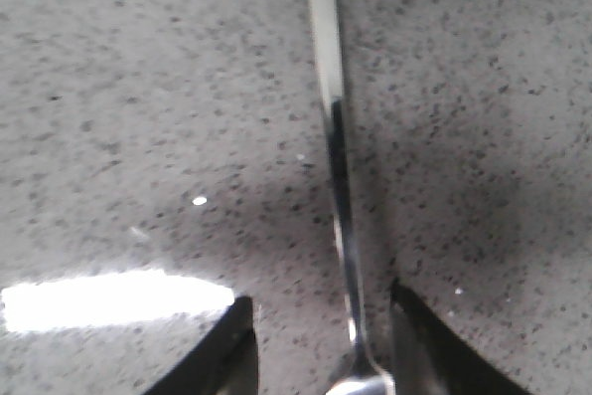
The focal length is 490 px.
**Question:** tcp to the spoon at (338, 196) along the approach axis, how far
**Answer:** 6.2 centimetres.

